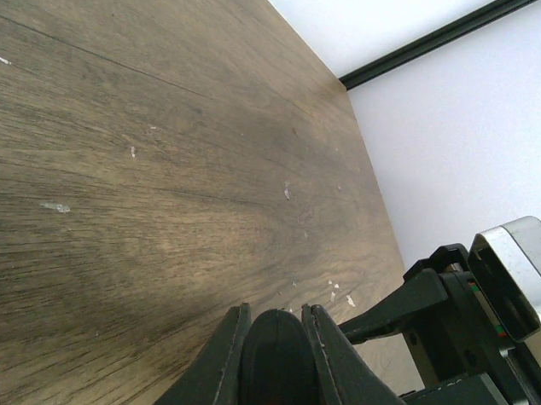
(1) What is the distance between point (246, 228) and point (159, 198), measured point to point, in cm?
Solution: 7.5 cm
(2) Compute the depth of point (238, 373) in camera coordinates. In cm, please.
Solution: 6.1 cm
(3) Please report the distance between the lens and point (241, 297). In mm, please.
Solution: 200 mm
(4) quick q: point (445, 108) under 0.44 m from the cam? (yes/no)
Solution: no
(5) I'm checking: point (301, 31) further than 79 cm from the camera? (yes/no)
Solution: no
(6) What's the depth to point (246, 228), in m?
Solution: 0.230 m
